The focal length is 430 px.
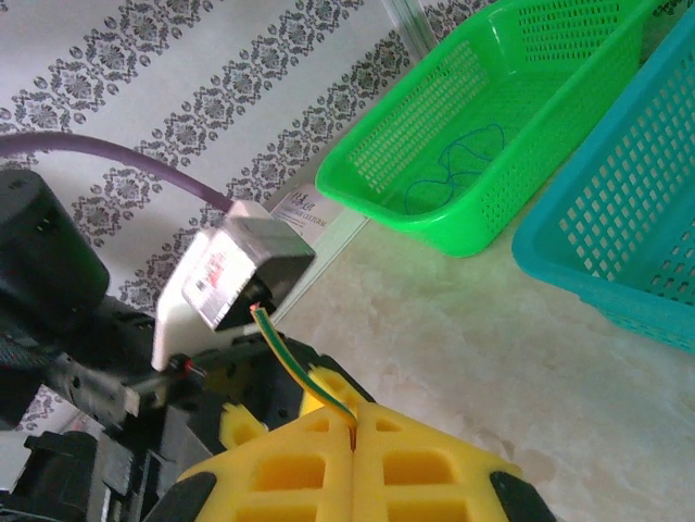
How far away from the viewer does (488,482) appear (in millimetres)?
61

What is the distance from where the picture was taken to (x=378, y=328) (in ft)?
1.49

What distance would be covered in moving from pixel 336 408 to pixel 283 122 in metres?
0.69

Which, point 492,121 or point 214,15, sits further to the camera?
point 214,15

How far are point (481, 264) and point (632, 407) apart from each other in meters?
0.18

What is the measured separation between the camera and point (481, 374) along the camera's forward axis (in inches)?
13.98

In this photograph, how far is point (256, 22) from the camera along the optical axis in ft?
2.10

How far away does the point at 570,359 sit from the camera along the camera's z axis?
0.32 meters

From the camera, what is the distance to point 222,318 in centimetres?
15.6

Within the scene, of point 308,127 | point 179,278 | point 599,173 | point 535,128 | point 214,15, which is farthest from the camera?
point 308,127

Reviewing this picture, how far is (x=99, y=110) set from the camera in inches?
22.99

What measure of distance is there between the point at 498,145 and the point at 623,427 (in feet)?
1.18

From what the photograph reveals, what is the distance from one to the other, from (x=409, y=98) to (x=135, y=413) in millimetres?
531

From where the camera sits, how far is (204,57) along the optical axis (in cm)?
62.4

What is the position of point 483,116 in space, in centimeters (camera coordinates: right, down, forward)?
(18.7, -20.5, 58.6)

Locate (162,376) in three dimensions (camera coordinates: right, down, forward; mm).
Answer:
(-75, 45, 172)

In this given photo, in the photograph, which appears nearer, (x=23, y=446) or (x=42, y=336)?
(x=42, y=336)

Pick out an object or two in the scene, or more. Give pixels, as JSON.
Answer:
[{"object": "blue wire", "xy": [451, 177]}]
